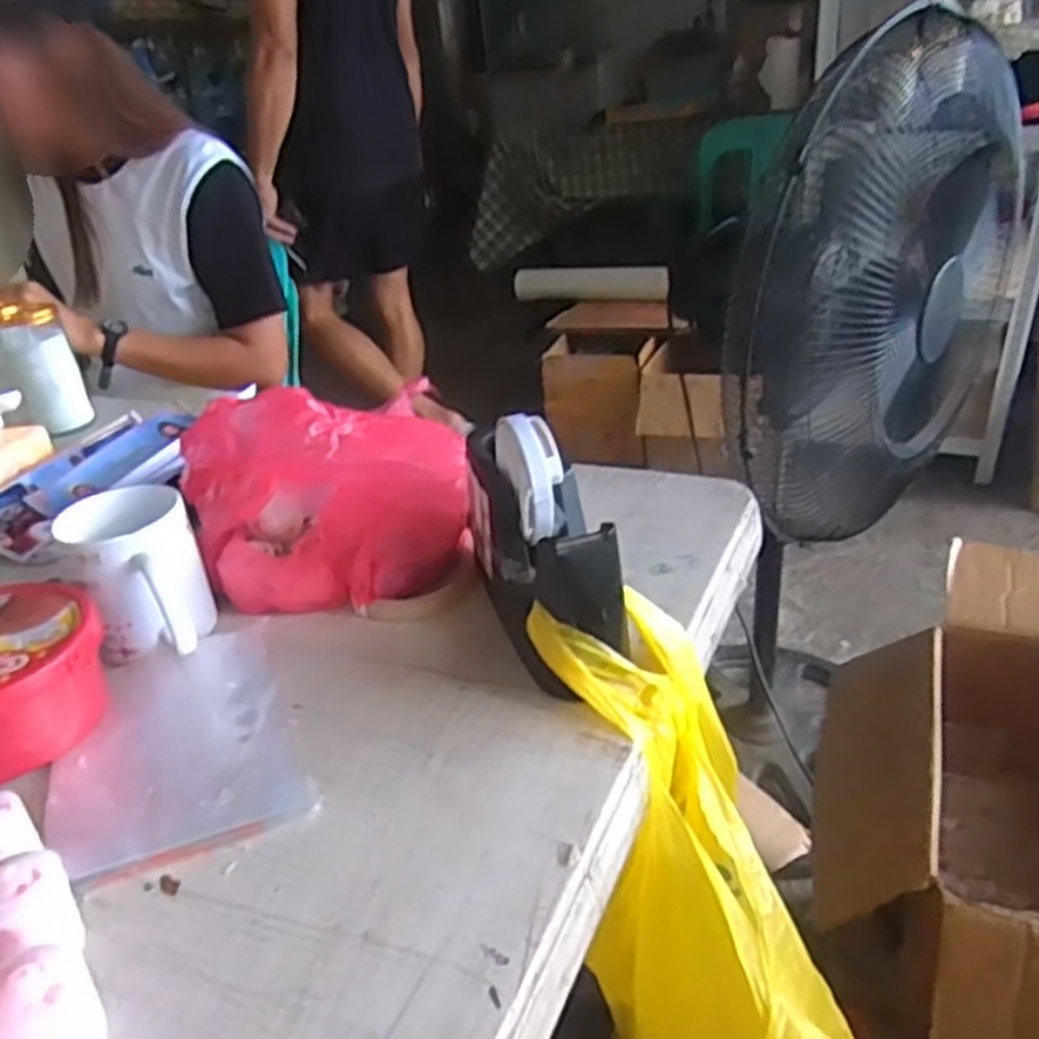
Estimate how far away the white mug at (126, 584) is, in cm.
58.0
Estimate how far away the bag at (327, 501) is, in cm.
67.1
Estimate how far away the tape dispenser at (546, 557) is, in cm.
54.3
